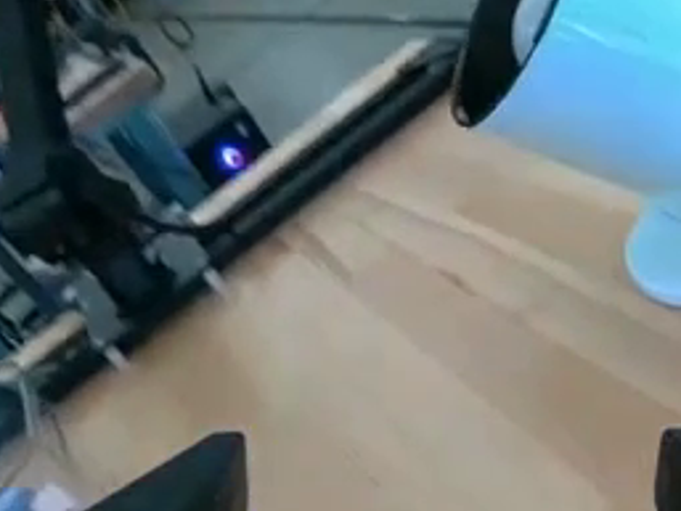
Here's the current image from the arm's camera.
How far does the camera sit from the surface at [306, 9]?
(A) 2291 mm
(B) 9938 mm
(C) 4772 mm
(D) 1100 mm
(C) 4772 mm
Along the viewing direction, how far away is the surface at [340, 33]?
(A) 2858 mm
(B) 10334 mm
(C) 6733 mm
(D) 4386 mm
(D) 4386 mm
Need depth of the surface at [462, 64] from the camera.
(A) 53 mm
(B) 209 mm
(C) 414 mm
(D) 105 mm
(C) 414 mm
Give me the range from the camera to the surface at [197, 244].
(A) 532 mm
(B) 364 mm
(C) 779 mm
(C) 779 mm
